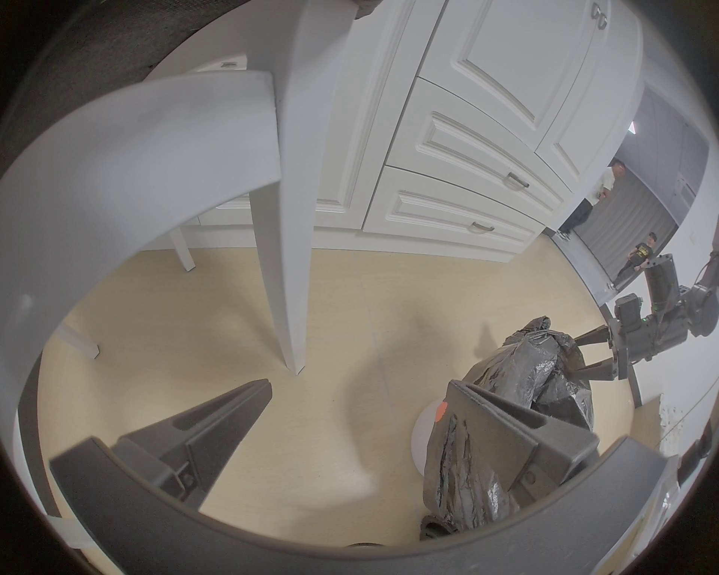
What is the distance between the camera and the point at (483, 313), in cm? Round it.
56 cm

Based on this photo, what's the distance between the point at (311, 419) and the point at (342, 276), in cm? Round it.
34 cm

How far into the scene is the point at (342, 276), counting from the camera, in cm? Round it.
50 cm

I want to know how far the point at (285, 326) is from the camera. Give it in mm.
171 mm

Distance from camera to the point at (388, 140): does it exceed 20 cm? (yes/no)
yes

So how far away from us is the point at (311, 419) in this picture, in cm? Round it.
30 cm

